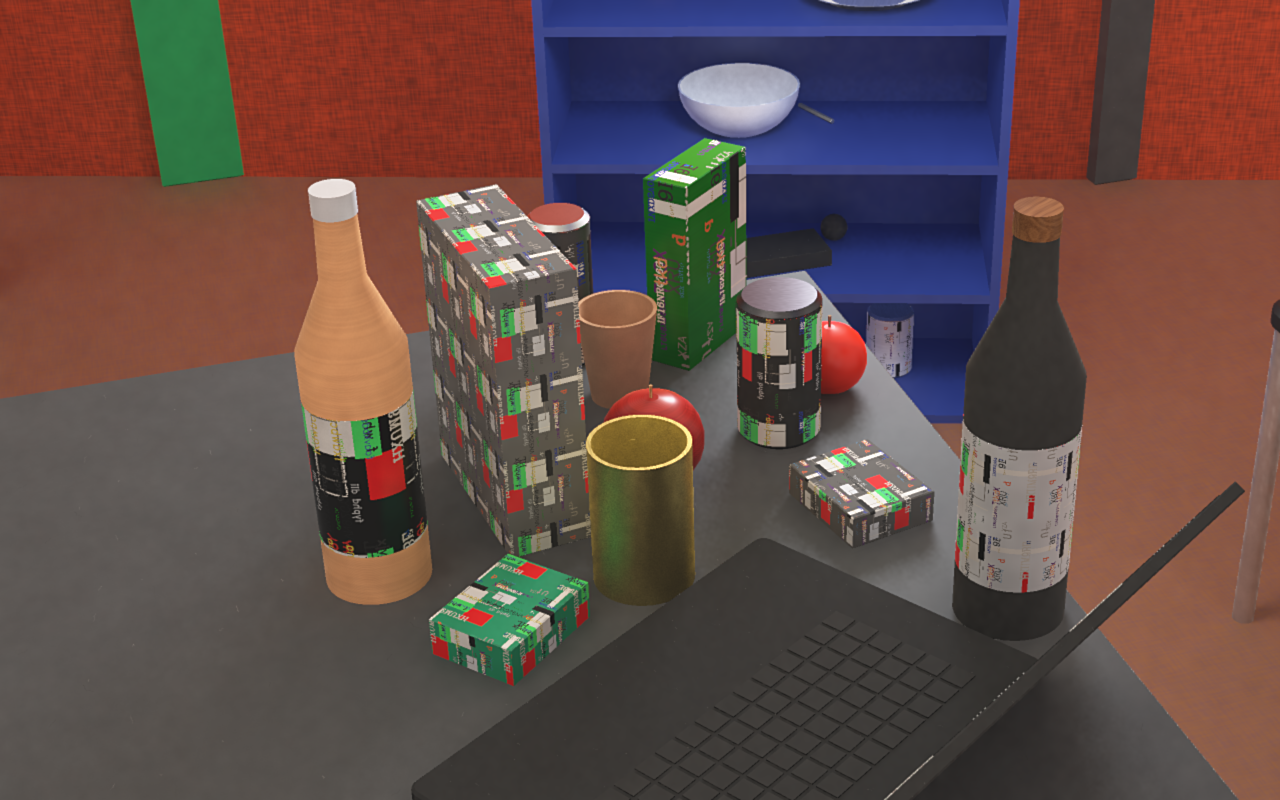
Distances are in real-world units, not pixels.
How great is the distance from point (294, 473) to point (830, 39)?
1688 mm

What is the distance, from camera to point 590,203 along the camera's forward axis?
3146 mm

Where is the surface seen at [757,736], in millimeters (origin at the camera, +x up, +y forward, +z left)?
(-209, 1194, -73)

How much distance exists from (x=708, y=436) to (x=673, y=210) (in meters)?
0.186

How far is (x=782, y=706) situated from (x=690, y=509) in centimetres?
16.9

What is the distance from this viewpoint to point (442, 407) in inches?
58.26

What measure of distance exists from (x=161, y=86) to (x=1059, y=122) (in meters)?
1.766

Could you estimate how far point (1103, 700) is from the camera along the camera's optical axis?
123.3 centimetres

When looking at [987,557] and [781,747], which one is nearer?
[781,747]

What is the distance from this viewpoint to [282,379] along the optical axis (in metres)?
1.635

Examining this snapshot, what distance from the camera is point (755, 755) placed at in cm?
118.0

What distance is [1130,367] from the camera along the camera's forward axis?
123.55 inches

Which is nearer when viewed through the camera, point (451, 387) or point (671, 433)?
point (671, 433)

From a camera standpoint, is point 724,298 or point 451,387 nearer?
point 451,387

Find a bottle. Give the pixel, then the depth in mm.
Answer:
(1020, 446), 1213 mm

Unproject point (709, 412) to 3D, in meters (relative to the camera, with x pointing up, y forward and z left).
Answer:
(-0.010, 1.563, -0.056)

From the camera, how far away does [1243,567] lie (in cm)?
250.1

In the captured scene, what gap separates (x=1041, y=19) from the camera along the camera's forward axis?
143.13 inches
